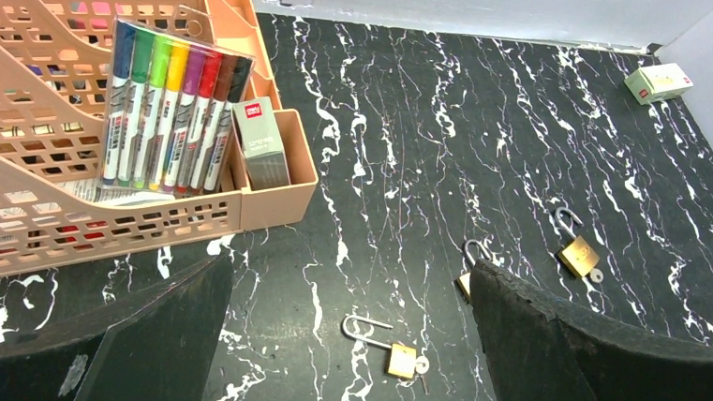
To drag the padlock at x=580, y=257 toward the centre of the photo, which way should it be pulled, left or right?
left
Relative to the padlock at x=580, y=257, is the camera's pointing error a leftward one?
yes
